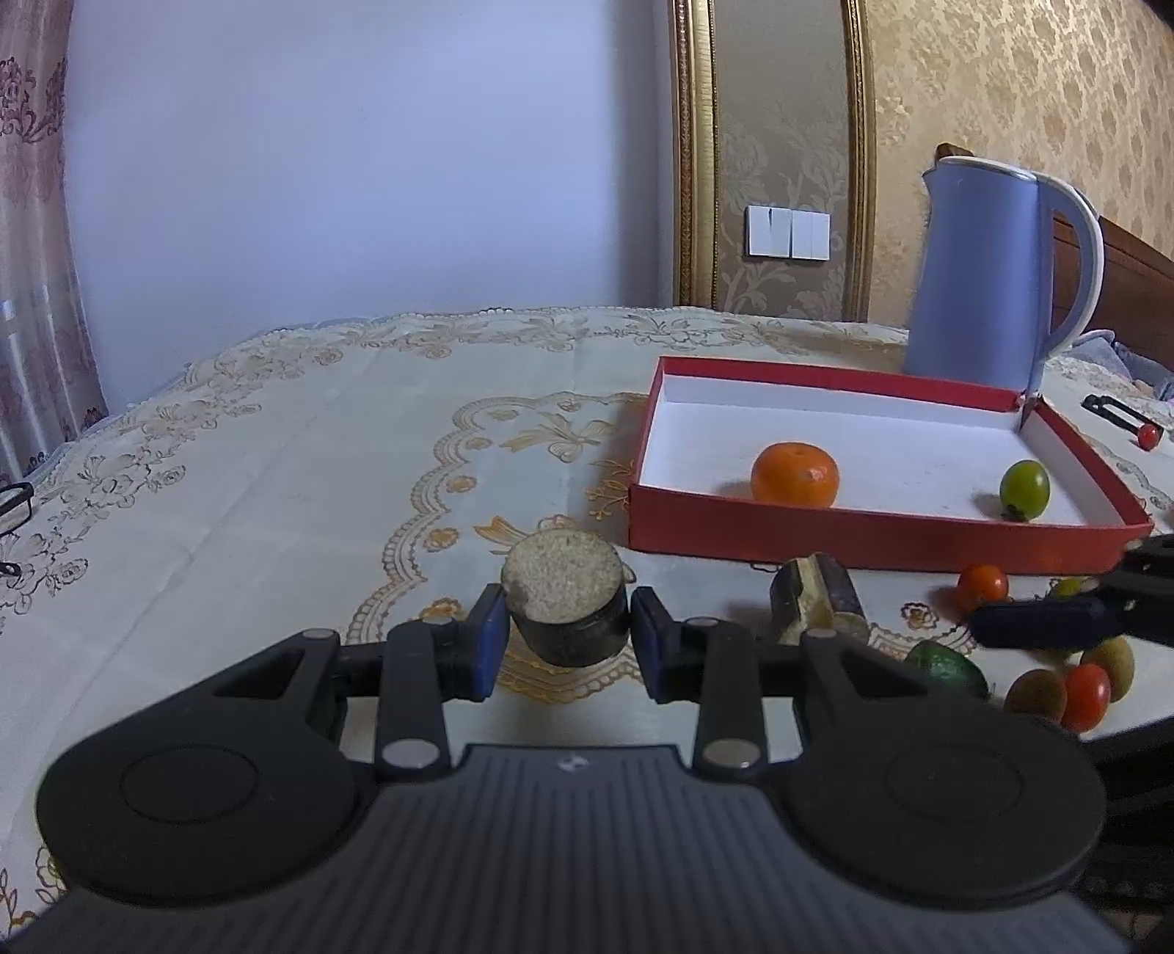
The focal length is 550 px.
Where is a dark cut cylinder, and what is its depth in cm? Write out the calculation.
Pixel: (560, 577)
Endpoints: (555, 529), (575, 667)
Size in the image = √((575 - 555)² + (667 - 529)²) = 139 px
Actual size ≈ 3.9 cm
Depth = focal length × actual size / size in the image = 550 × 3.9 / 139 = 15.4 cm
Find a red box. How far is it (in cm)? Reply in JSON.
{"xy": [923, 452], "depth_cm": 31.9}
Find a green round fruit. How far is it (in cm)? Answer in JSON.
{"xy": [1025, 492], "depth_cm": 23.4}
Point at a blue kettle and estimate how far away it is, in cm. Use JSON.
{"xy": [980, 323], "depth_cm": 37.9}
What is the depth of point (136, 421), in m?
0.420
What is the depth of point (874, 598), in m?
0.209
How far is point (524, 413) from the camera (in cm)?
39.1
